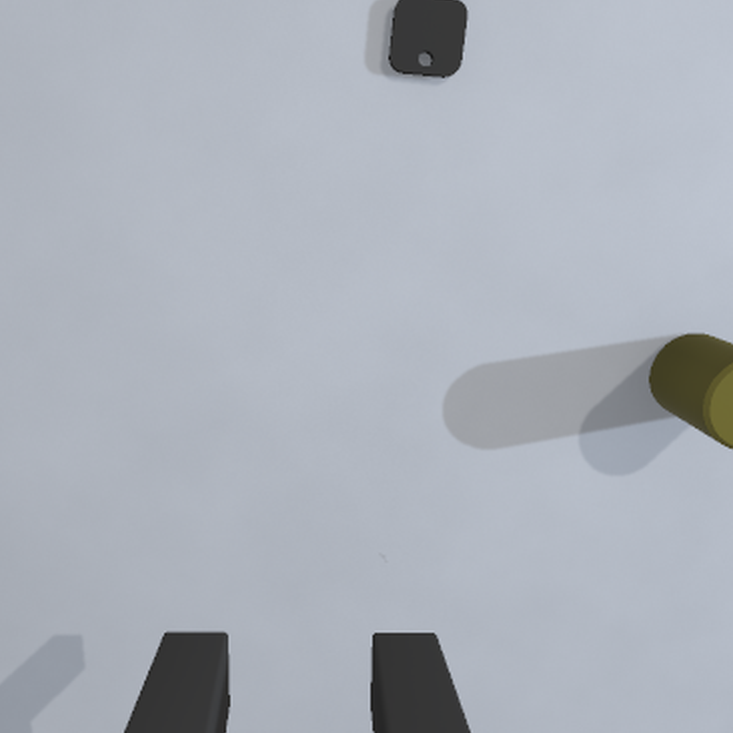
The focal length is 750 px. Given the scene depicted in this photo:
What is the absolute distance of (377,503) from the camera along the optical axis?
0.778ft

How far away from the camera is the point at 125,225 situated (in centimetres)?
21.0

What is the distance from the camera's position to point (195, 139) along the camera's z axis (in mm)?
206

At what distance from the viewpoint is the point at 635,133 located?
217mm

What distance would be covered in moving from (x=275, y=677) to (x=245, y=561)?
4.3 cm

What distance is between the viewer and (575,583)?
25.0 cm

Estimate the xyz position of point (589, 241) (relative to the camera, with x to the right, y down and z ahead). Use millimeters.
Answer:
(65, -37, 223)

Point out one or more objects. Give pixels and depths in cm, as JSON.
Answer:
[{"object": "cylinder", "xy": [725, 391], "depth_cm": 20.2}, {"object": "key", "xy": [431, 7], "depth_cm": 20.0}]

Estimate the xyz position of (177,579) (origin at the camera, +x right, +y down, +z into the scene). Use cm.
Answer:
(-6.1, 6.9, 23.8)

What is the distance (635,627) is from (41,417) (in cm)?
20.4

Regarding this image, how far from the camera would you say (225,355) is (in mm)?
221

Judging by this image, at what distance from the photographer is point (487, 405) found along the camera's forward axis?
233 millimetres

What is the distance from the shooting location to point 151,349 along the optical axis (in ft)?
0.718

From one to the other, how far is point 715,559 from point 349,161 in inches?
6.86

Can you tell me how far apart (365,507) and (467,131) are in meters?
0.118
